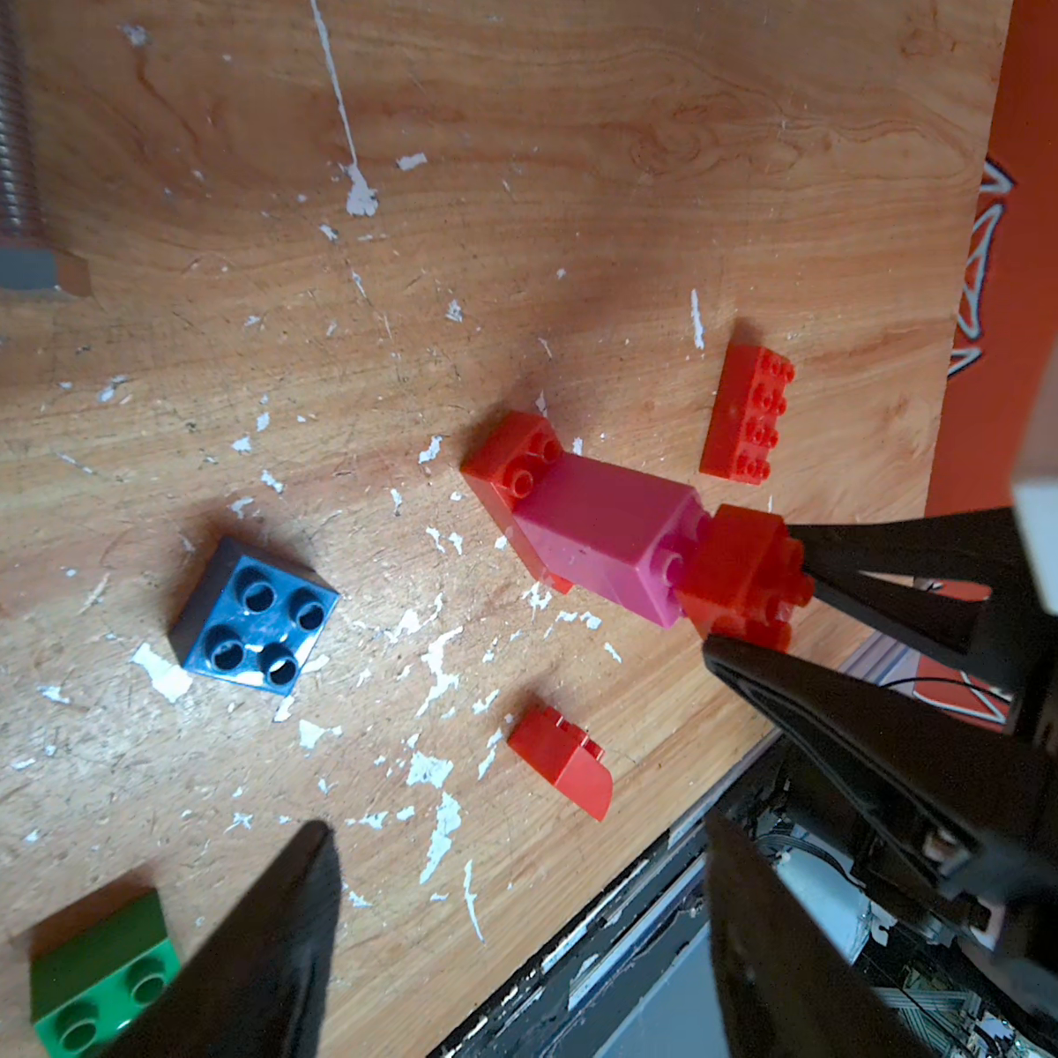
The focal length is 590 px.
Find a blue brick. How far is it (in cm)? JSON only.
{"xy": [258, 607], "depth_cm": 15.9}
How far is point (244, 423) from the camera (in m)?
0.17
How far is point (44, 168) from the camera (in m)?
0.13
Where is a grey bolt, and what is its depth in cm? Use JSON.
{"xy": [11, 255], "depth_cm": 11.3}
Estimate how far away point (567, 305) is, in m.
0.23
